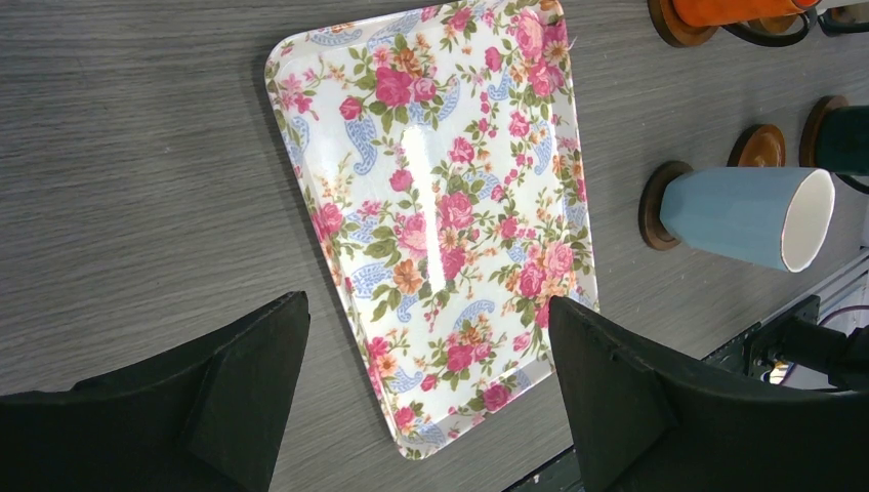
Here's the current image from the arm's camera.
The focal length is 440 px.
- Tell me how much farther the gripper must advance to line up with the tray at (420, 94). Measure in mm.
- 175 mm from the fingertips.
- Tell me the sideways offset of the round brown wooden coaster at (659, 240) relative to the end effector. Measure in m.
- About 0.23 m right.
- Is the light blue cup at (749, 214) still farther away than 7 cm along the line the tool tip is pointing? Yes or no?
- Yes.
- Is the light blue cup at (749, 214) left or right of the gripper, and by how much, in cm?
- 25 cm right to line up with the light blue cup at (749, 214).
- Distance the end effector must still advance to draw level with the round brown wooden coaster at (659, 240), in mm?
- 208 mm in the pointing direction.
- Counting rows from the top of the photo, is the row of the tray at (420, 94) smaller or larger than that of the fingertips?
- The row number is smaller for the tray at (420, 94).
